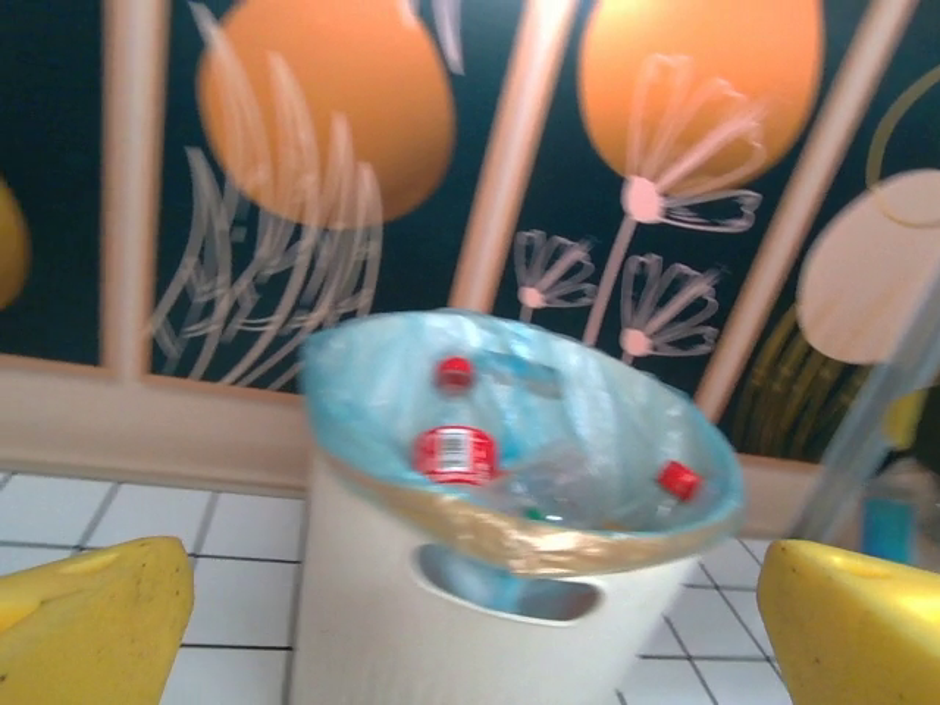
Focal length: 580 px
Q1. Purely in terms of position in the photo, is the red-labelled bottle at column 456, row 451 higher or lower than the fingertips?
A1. Higher

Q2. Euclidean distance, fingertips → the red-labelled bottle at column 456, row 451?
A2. About 30 cm

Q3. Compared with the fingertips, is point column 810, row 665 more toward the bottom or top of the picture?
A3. Bottom

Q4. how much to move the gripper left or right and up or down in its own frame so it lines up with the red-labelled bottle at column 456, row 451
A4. Left by 1 cm, then down by 16 cm

